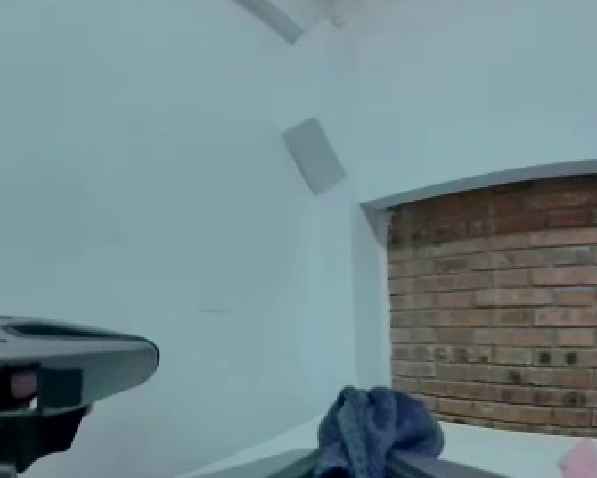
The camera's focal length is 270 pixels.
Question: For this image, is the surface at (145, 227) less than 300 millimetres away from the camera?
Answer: No

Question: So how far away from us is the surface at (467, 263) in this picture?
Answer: 745 millimetres

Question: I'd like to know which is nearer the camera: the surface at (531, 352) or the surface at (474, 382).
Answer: The surface at (531, 352)

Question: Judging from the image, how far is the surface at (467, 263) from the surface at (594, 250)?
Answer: 385 millimetres

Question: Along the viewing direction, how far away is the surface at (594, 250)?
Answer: 489 millimetres

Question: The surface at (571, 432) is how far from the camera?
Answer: 376 millimetres

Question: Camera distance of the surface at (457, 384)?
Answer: 660 millimetres

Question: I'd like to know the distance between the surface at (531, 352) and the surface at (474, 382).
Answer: 201 millimetres

